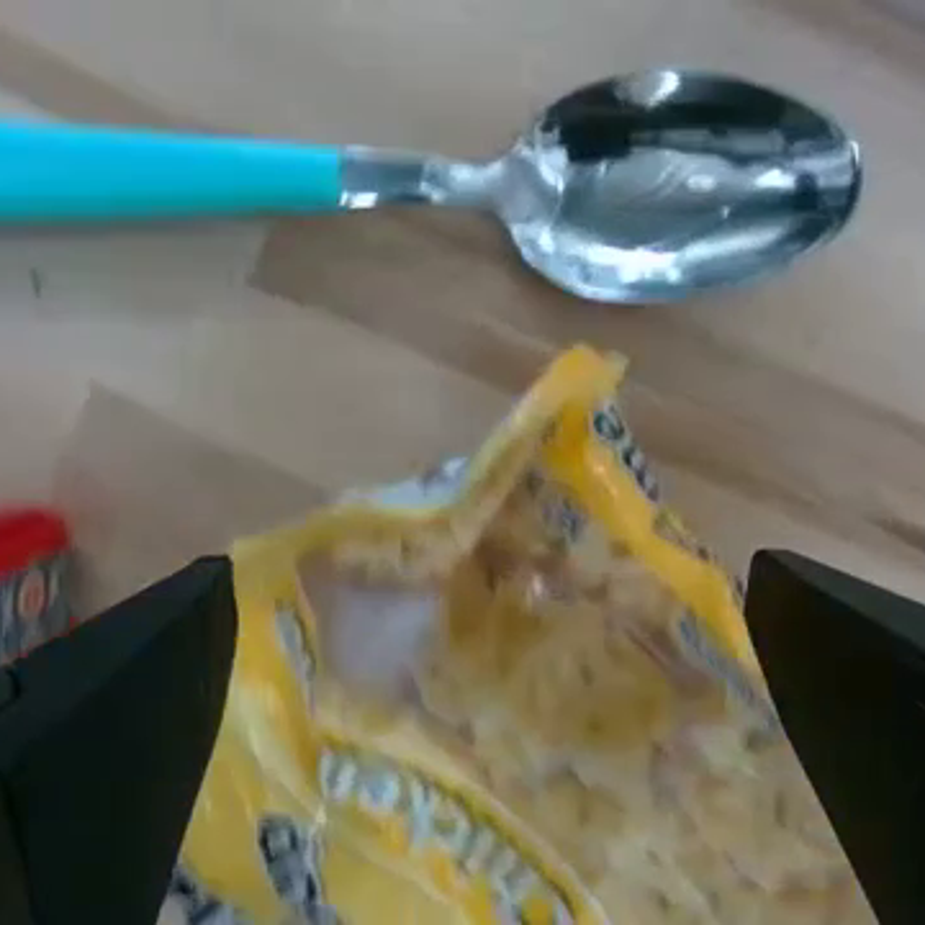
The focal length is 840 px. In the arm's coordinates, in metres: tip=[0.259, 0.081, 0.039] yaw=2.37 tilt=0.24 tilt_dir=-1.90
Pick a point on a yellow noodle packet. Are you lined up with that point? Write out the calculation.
Yellow noodle packet: at (515, 653)
Spot straight below the gripper: (517, 568)
Offset right in the image ≈ 0.000 m
Offset up in the image ≈ -0.013 m
Image right, in the arm's axes = (cos(yaw), sin(yaw)) = (cos(2.37), sin(2.37)) = (-0.717, 0.697)
Image up, in the arm's axes = (-sin(yaw), cos(yaw)) = (-0.697, -0.717)
Move = offset right × image right + offset up × image up = 0.000 × (-0.717, 0.697) + (-0.013) × (-0.697, -0.717) = (0.009, 0.009) m
Target = tip + move = (0.259, 0.081) + (0.009, 0.009) = (0.268, 0.090) m
Length of the move = √(0.009² + 0.009²) = 0.013 m
Lined up (within 0.02 m)? 0.013 < 0.02, so yes
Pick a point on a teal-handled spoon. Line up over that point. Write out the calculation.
Teal-handled spoon: at (363, 176)
Spot straight below the gripper: (517, 568)
Offset right in the image ≈ -0.028 m
Offset up in the image ≈ 0.062 m
Image right, in the arm's axes = (cos(yaw), sin(yaw)) = (cos(2.37), sin(2.37)) = (-0.717, 0.697)
Image up, in the arm's axes = (-sin(yaw), cos(yaw)) = (-0.697, -0.717)
Move = offset right × image right + offset up × image up = -0.028 × (-0.717, 0.697) + 0.062 × (-0.697, -0.717) = (-0.023, -0.064) m
Target = tip + move = (0.259, 0.081) + (-0.023, -0.064) = (0.236, 0.017) m
Length of the move = √((-0.023)² + (-0.064)²) = 0.068 m
Lined up to begin with (within 0.02 m)? 0.068 ≥ 0.02, so no
